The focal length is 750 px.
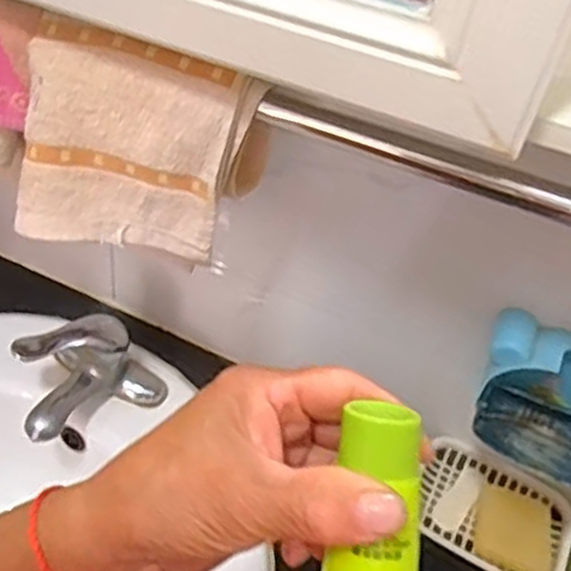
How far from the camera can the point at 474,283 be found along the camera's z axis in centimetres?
72.9

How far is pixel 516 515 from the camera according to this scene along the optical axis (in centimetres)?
74.2

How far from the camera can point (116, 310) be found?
2.835ft

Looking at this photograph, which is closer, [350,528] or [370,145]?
[350,528]

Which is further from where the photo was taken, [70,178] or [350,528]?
[70,178]

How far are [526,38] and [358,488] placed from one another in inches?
8.21

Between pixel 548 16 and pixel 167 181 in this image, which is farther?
pixel 167 181

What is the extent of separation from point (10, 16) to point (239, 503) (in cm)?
36.9

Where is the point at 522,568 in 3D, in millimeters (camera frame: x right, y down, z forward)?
(198, 237, 712)

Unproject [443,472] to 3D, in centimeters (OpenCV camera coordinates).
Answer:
(14.5, 17.3, 76.6)

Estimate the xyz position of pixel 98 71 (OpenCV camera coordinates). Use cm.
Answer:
(-12.2, -14.1, 46.6)

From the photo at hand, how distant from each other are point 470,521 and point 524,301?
20.5 centimetres

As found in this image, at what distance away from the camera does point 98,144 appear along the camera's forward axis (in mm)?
494

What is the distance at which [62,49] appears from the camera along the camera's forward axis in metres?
0.465

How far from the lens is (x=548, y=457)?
2.068 ft

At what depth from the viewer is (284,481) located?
0.876 ft

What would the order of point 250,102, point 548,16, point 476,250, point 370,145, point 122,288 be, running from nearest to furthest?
1. point 548,16
2. point 250,102
3. point 370,145
4. point 476,250
5. point 122,288

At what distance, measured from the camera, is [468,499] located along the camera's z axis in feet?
2.473

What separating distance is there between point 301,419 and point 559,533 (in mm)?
528

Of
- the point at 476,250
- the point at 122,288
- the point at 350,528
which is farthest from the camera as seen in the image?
the point at 122,288

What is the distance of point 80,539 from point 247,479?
7.1 centimetres

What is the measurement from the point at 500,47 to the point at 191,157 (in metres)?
0.214

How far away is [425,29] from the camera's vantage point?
0.355 meters
